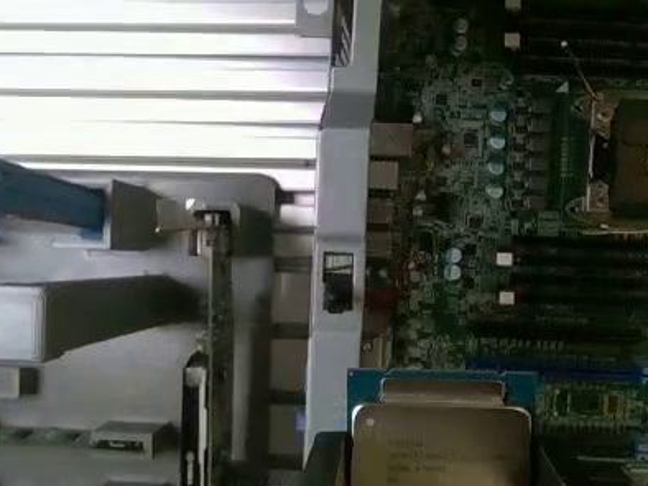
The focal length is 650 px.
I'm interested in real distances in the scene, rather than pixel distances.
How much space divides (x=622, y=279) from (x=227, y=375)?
0.733ft

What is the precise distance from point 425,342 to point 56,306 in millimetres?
189

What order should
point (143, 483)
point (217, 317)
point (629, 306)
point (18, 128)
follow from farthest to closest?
point (18, 128) → point (143, 483) → point (629, 306) → point (217, 317)

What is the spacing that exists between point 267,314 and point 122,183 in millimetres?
109

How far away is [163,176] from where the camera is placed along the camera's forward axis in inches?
15.66

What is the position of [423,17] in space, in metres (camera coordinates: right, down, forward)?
(0.056, -0.126, 0.361)

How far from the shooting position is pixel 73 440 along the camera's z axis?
0.376 metres

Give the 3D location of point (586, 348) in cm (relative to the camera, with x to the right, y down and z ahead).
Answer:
(14.5, 5.9, 34.4)

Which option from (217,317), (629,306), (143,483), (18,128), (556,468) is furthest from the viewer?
(18,128)

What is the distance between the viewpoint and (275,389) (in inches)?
15.02

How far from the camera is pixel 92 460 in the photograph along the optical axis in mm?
389

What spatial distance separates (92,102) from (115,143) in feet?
0.094

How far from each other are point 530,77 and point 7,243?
1.049 feet

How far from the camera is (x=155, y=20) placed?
402mm

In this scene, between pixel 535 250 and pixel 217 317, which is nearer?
pixel 217 317

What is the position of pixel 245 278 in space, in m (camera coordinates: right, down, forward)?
(-0.045, 0.021, 0.388)

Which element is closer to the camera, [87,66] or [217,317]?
[217,317]

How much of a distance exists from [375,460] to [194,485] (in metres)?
0.199

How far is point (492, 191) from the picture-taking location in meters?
0.345

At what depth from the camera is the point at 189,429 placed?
311mm

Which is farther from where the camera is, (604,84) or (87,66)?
(87,66)

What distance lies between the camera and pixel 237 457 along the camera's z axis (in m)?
0.380

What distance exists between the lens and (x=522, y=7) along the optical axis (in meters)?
0.346
